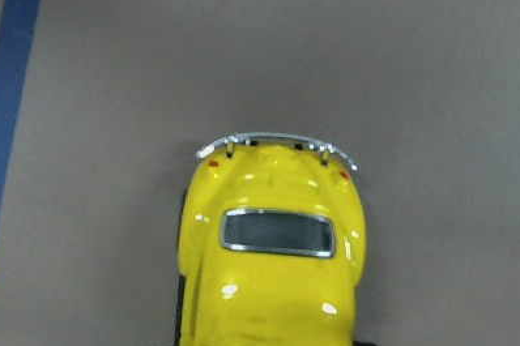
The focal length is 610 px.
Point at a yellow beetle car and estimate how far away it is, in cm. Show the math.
Location: (273, 221)
Endpoints: (180, 303), (352, 308)
Span in the image = √((352 − 180)² + (308 − 303)²) = 172 px
Physical span ≈ 4.2 cm
Depth = focal length × physical span ÷ span in the image = 610 × 4.2 ÷ 172 = 14.9 cm
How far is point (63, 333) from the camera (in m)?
0.17
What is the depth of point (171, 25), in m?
0.17
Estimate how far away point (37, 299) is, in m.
0.17
